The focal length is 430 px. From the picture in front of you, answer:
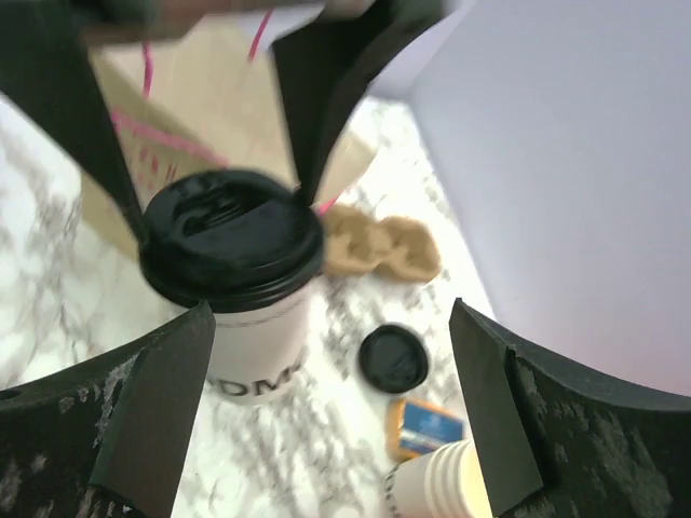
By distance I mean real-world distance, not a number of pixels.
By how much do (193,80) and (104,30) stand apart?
0.304 meters

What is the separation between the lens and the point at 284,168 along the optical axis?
1.435ft

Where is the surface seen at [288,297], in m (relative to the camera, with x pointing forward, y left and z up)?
(0.185, 0.026, -0.016)

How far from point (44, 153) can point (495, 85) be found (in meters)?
0.700

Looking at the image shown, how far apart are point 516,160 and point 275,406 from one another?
1.820 feet

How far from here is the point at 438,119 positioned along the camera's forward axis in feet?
2.865

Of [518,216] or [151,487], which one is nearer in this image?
[151,487]

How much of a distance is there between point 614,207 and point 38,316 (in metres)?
0.721

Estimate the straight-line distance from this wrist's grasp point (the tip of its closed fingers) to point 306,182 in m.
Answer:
0.078

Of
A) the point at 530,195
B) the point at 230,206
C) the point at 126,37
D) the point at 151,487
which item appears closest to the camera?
the point at 151,487

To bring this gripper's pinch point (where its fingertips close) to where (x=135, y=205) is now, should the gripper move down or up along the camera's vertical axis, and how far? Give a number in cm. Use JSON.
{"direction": "up", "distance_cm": 4.0}

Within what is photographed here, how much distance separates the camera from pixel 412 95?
938 millimetres

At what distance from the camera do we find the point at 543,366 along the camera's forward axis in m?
0.089

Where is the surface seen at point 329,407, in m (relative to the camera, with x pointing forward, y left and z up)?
(0.531, 0.023, -0.184)

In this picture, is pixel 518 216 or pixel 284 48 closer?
pixel 284 48

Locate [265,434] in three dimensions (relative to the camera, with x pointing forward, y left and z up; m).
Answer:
(0.479, 0.094, -0.196)

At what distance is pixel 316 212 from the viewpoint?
0.210 metres

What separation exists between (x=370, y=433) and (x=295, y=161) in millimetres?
435

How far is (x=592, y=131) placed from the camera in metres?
0.614

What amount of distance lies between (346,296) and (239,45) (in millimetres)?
362

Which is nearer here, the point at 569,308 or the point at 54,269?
the point at 54,269

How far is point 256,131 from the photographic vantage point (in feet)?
1.398

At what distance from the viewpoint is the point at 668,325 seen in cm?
54.0

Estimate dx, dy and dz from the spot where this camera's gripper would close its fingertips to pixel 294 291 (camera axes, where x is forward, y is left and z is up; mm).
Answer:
(36, 18, 6)

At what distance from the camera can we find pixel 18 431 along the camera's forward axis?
6.2 cm

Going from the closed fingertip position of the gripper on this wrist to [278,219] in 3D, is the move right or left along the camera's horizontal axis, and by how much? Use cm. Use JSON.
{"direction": "left", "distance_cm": 2.7}

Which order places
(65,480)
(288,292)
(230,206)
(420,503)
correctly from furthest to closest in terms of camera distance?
(420,503)
(230,206)
(288,292)
(65,480)
